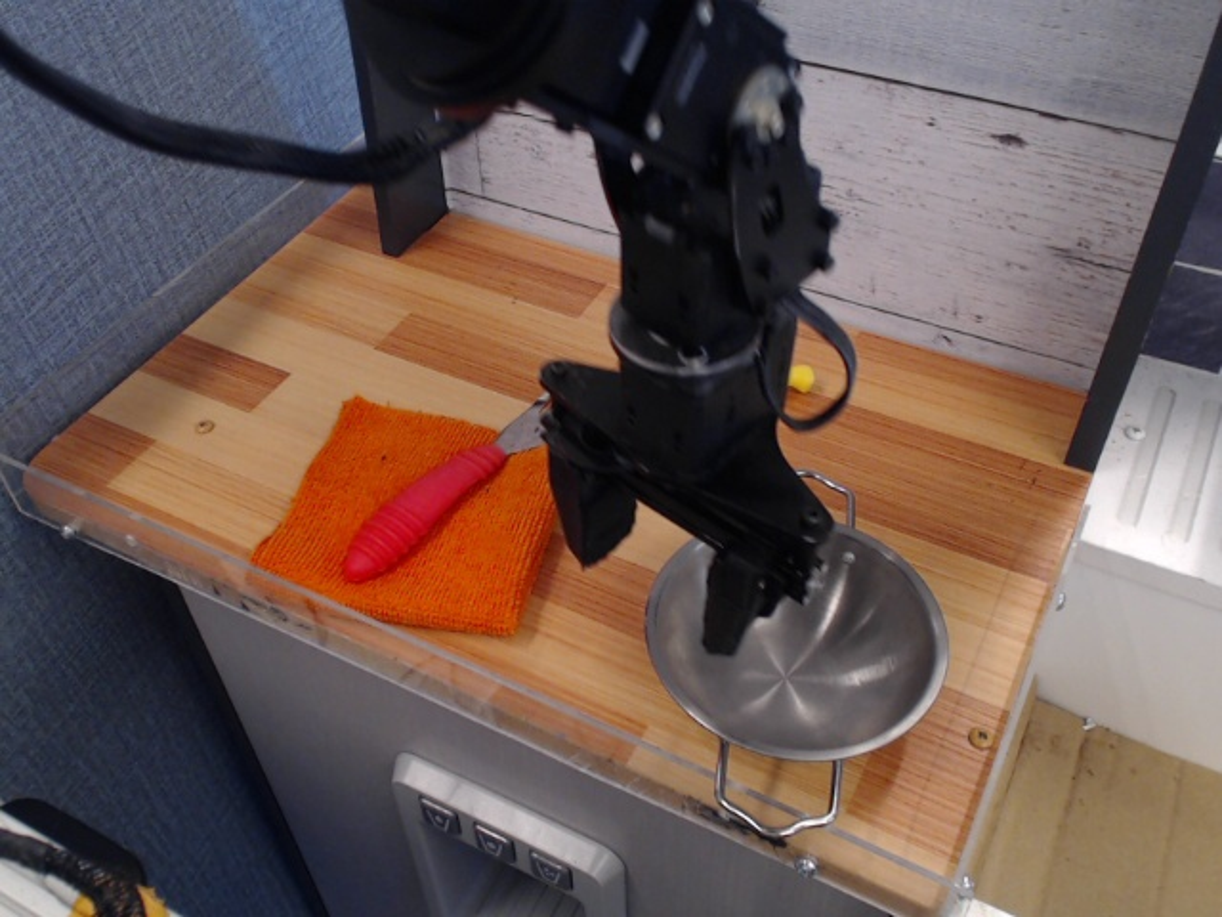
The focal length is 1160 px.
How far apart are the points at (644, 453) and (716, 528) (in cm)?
3.1
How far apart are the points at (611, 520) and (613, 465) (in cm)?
3.4
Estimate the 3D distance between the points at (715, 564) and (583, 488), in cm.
5.2
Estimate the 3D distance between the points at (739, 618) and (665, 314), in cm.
9.7
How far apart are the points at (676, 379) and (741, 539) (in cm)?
5.9
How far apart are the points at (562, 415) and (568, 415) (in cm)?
0.7
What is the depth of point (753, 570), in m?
0.318
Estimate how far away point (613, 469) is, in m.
0.354
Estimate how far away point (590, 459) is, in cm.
35.1
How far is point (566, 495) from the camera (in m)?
0.363
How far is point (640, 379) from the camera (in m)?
0.308
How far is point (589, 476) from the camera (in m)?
0.353
